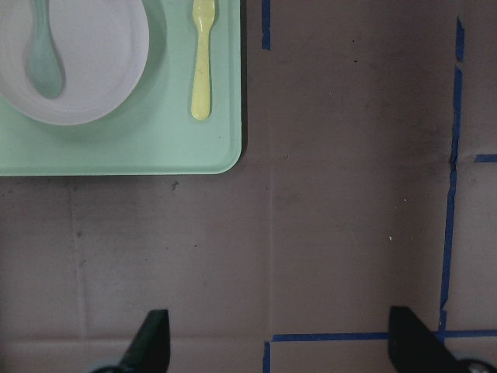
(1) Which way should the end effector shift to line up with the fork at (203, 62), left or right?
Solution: Left, judging by the image.
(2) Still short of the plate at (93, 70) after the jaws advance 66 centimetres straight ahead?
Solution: no
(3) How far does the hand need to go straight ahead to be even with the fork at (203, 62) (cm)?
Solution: The fork at (203, 62): 28.7 centimetres.
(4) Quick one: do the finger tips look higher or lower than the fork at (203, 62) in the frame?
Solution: The finger tips are lower in the frame.
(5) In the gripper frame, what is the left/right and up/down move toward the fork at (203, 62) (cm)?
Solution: You'd move 6.9 centimetres left and 18.1 centimetres up.
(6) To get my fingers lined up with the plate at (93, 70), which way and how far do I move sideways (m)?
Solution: 0.201 metres left, approximately.
